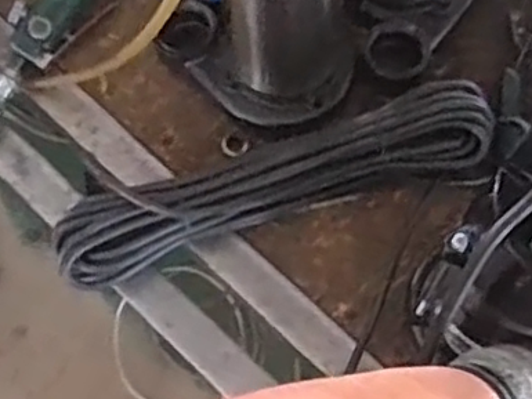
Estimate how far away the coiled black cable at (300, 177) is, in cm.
66.7
